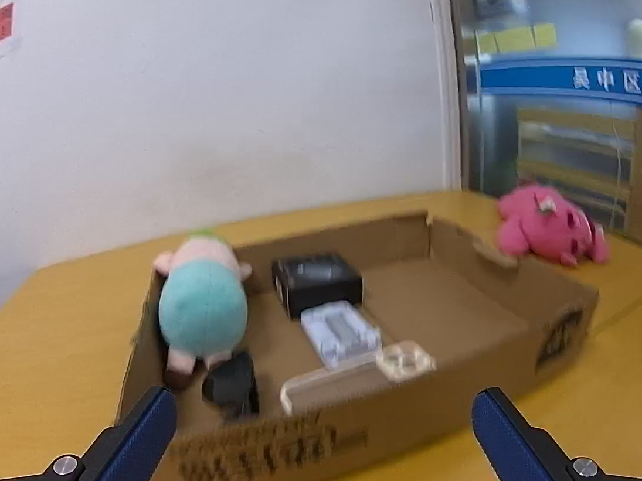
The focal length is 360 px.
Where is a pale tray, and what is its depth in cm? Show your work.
Location: (342, 337)
Edges: (311, 342), (368, 321)
Apparent size = √((368 - 311)² + (342 - 321)²) = 61 px
True size ≈ 6.8 cm
Depth = focal length × true size / apparent size = 360 × 6.8 / 61 = 40.1 cm
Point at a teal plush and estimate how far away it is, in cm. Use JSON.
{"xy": [204, 314], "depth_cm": 32.8}
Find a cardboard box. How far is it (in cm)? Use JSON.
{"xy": [447, 408], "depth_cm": 25.1}
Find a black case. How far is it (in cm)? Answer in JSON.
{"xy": [318, 285], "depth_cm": 43.1}
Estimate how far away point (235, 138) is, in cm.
87.4
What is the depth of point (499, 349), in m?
0.25
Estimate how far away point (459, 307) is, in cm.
44.8
